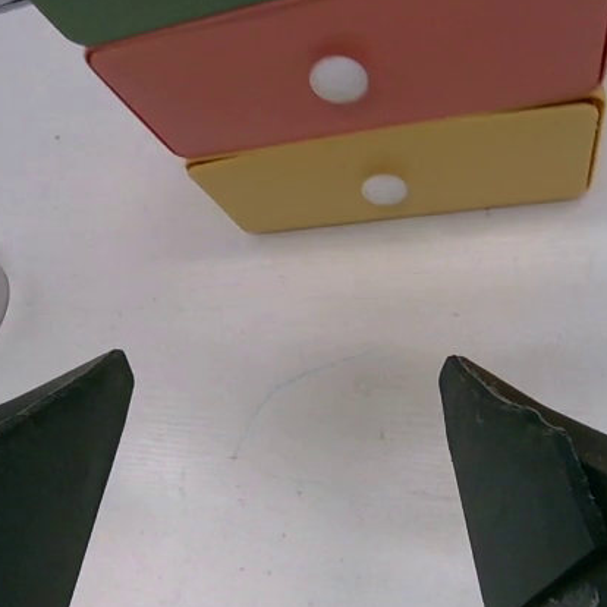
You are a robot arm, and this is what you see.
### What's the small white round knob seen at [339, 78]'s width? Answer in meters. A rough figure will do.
roughly 0.02 meters

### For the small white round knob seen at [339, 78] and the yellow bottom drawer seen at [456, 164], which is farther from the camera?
the yellow bottom drawer

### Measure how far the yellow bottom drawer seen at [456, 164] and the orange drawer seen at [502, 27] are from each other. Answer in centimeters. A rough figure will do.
roughly 8 centimeters

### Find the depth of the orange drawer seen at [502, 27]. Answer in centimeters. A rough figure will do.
roughly 19 centimeters

